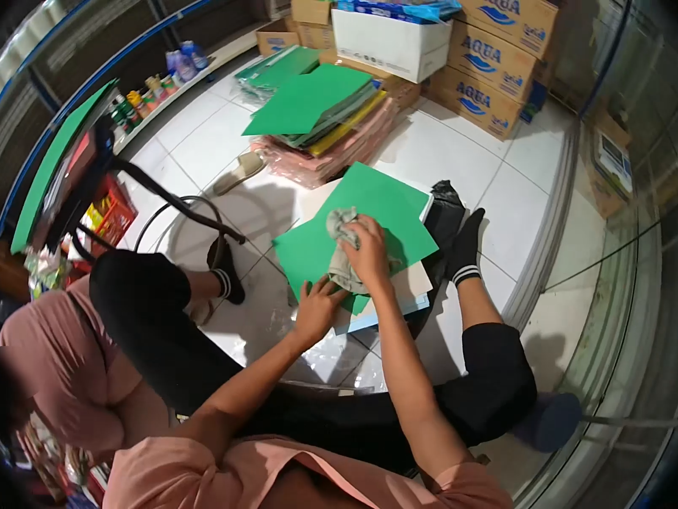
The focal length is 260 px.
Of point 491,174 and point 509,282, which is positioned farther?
point 491,174

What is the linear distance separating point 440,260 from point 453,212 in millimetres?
150

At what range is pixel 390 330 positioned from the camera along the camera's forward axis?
0.402 m

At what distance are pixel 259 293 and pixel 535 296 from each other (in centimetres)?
70.0

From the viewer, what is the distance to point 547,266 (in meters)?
0.481

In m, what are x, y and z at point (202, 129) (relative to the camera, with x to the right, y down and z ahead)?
(-0.660, -0.590, 1.023)

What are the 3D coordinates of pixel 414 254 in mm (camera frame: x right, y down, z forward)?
(164, 1, 552)

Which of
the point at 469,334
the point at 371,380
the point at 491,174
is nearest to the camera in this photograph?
the point at 469,334

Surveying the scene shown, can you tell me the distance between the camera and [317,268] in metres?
0.562

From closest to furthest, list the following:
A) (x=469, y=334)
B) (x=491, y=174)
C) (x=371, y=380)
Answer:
1. (x=469, y=334)
2. (x=371, y=380)
3. (x=491, y=174)

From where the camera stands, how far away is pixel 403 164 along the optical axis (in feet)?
2.513

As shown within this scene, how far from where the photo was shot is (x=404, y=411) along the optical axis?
1.119ft

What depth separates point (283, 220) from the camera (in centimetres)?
77.4

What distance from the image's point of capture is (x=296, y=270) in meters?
0.569

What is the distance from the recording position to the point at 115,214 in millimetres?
797

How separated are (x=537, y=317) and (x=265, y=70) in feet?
4.026

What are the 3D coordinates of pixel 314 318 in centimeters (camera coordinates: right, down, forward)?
(-4.3, 11.4, 45.2)

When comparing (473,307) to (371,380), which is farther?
(371,380)

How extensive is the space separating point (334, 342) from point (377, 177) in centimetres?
42.7

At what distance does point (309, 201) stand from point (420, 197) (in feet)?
1.146

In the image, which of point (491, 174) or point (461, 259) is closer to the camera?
point (461, 259)

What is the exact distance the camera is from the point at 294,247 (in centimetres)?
58.7

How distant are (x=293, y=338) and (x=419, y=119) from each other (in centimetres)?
86.8
